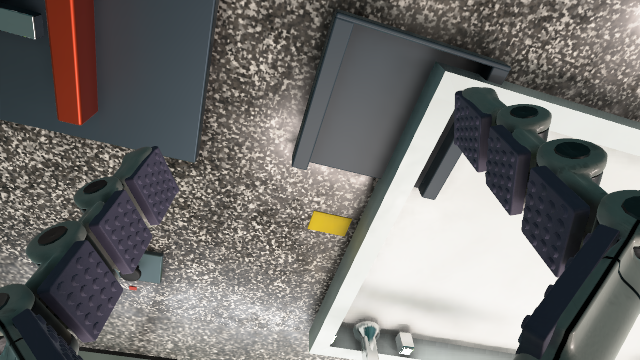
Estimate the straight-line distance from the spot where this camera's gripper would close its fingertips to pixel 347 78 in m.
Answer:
0.382

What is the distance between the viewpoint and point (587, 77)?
52.8cm

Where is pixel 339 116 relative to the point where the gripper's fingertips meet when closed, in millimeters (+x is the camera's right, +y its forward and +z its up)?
(34, 390, 78)

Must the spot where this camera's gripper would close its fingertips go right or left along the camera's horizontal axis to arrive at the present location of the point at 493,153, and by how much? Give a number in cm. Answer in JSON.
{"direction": "right", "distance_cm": 5.8}

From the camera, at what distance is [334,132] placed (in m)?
0.553

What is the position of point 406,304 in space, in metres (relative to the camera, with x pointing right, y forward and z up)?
(0.187, 0.800, -0.270)

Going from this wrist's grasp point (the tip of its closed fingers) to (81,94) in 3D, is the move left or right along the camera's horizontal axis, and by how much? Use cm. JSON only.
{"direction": "left", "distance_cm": 28.6}

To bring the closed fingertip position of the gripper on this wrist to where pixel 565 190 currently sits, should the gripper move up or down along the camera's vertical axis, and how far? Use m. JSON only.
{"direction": "down", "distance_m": 0.017}

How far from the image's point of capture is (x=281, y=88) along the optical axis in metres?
0.525

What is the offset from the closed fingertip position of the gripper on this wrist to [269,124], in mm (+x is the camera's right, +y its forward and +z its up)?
(-71, 407, 69)

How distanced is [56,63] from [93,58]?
1.75 inches

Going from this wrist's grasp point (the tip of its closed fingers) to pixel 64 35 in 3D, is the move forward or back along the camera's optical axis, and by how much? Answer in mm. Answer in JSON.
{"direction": "forward", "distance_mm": 260}

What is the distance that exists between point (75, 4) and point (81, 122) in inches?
5.60

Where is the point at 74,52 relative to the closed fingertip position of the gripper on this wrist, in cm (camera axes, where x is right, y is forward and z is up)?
(-27.4, 27.1, 13.0)

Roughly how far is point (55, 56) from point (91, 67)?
0.043 meters

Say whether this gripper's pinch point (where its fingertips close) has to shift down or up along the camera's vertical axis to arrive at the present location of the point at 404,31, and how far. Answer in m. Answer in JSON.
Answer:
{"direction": "up", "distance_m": 0.171}

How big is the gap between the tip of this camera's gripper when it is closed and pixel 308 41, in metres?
0.381

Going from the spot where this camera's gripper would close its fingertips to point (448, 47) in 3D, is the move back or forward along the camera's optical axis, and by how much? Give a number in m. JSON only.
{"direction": "forward", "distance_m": 0.314}

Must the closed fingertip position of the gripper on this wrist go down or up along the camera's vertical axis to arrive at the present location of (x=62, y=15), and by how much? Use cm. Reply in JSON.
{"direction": "up", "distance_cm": 16.2}

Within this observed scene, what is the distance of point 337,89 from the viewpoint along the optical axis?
516 millimetres
